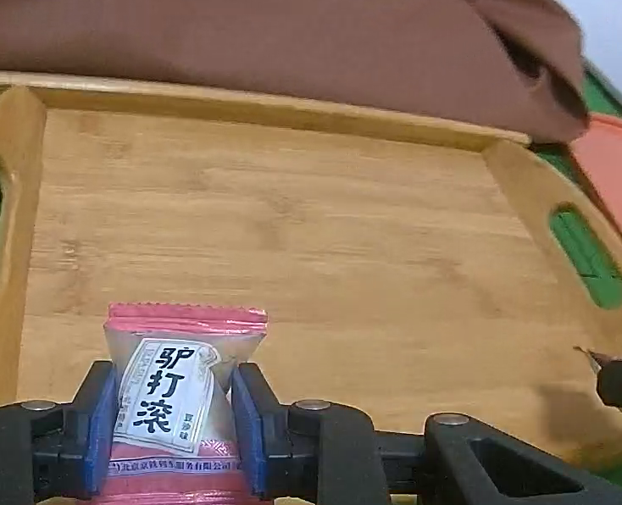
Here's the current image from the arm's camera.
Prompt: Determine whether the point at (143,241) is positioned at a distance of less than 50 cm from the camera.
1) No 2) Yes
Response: 2

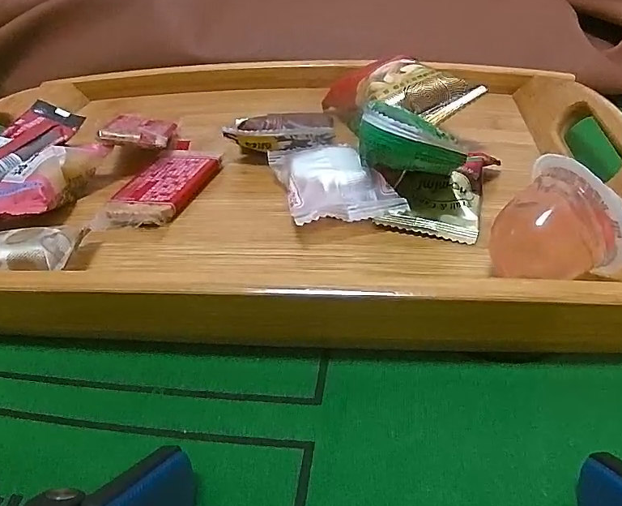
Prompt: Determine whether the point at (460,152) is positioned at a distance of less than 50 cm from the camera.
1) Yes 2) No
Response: 1

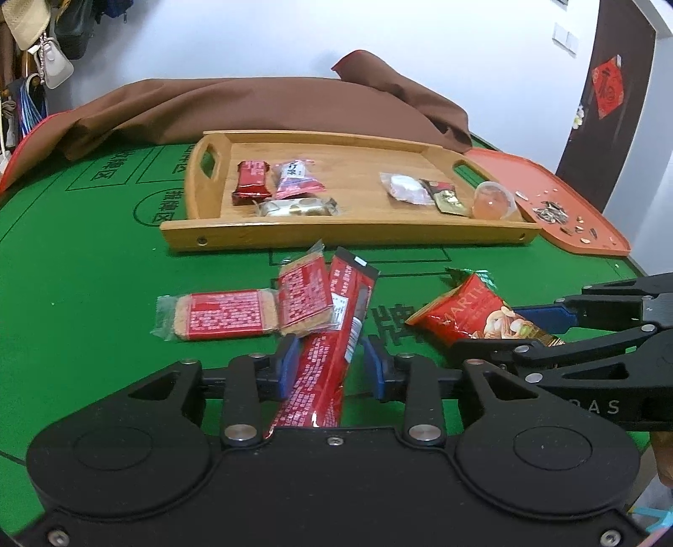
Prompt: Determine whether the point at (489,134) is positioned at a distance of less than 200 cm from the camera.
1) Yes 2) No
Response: 1

